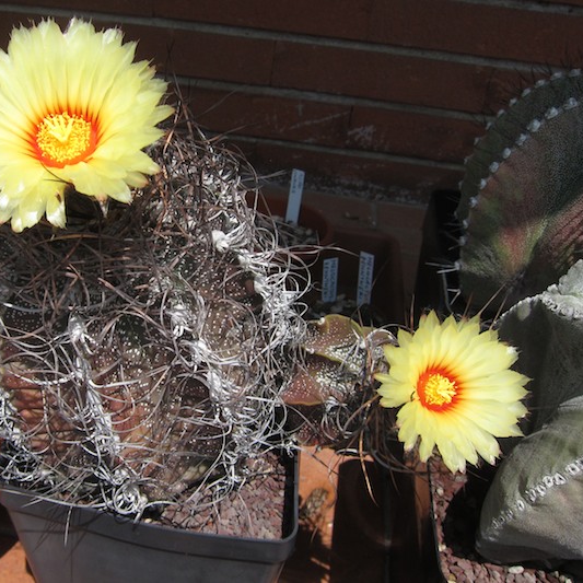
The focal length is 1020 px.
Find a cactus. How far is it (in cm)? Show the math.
Pixel: (130, 336)
Edges: (2, 434), (271, 228)
Apparent size = √((271 − 2)² + (434 − 228)²) = 339 px
True size ≈ 14.9 cm
Distance from the camera = focal length × true size ÷ apparent size = 1020 × 14.9 ÷ 339 = 44.8 cm
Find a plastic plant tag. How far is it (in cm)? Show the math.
Pixel: (294, 196)
Edges: (291, 222), (298, 168)
Apparent size = √((298 − 291)² + (222 − 168)²) = 54 px
True size ≈ 3.7 cm
Distance from the camera = focal length × true size ÷ apparent size = 1020 × 3.7 ÷ 54 = 69.9 cm
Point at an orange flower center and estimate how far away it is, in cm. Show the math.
Pixel: (65, 139)
Edges: (35, 144), (96, 132)
Apparent size = √((96 − 35)² + (144 − 132)²) = 62 px
True size ≈ 2.5 cm
Distance from the camera = focal length × true size ÷ apparent size = 1020 × 2.5 ÷ 62 = 41.1 cm
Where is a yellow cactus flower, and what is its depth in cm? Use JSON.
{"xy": [55, 120], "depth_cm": 41.1}
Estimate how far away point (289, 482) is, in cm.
50.7
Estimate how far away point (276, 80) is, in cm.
82.1
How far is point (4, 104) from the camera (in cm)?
40.5
